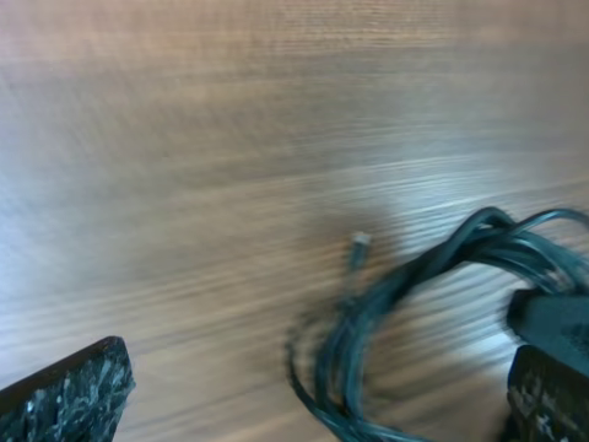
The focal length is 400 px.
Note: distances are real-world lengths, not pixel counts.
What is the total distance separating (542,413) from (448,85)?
0.27 m

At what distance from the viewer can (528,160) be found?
30.8 cm

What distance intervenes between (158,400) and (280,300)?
8.7cm

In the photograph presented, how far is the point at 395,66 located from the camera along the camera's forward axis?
281 millimetres

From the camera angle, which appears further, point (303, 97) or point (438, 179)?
point (438, 179)

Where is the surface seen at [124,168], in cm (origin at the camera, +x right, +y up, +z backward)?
(-9.5, 2.9, -23.1)

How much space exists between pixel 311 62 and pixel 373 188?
0.09m

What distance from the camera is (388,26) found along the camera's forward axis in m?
0.28

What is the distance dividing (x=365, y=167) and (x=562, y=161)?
186mm

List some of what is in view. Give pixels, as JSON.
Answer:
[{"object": "cables", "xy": [447, 263]}]

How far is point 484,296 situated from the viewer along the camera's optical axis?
28.9 cm

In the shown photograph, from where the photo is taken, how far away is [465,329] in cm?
28.3

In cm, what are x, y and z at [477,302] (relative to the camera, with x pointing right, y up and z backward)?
(13.8, -6.1, -28.7)

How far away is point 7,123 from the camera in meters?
0.22

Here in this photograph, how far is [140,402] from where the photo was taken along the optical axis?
22.5 centimetres

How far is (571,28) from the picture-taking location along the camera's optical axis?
1.085 feet

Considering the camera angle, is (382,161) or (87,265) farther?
(382,161)

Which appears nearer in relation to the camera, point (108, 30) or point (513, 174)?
point (108, 30)
